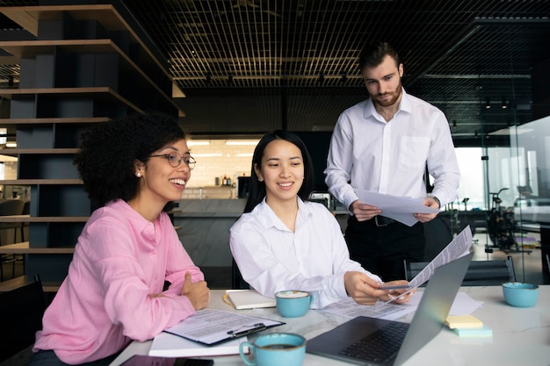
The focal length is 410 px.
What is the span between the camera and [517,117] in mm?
4379

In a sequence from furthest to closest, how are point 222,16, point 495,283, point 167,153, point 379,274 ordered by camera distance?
point 222,16
point 379,274
point 495,283
point 167,153

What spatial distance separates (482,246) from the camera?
441 centimetres

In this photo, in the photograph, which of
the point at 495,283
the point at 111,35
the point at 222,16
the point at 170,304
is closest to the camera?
the point at 170,304

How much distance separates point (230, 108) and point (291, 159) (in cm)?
673

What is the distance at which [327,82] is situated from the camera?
754 cm

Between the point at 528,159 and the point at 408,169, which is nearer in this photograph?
the point at 408,169

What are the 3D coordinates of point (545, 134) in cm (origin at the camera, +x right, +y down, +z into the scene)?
(281, -50, 431)

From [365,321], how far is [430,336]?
18 centimetres

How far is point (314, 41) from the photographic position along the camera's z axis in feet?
18.8

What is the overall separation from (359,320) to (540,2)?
507cm

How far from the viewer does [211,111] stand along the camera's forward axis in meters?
8.30

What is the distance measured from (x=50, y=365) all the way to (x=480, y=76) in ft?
18.5

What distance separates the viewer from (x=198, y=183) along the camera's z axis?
1003 centimetres

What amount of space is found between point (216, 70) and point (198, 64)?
392 millimetres

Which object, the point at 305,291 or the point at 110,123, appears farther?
the point at 110,123

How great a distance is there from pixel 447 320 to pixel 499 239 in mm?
4039

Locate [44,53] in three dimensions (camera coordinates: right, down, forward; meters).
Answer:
(-2.04, -1.15, 3.66)

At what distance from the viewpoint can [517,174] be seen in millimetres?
4371

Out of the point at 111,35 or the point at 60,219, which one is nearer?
the point at 60,219

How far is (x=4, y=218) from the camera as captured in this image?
3473mm

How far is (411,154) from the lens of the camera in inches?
86.3

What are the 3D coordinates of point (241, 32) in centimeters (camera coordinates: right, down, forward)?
(-44, -196, 541)
